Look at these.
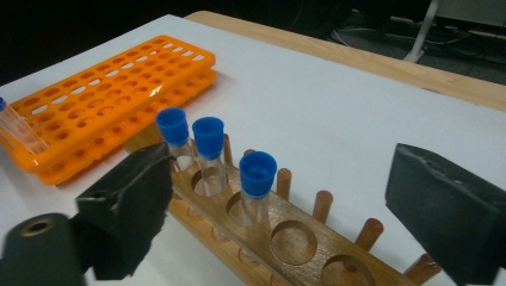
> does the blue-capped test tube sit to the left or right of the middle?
Left.
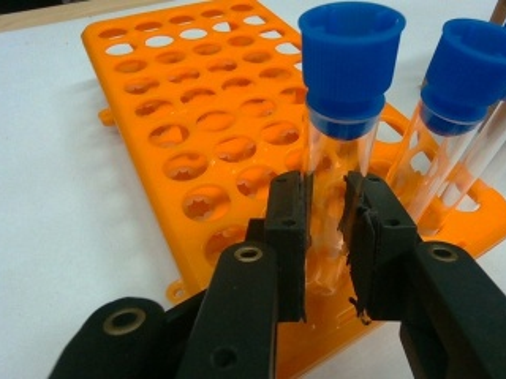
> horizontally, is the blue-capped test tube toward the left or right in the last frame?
Right.
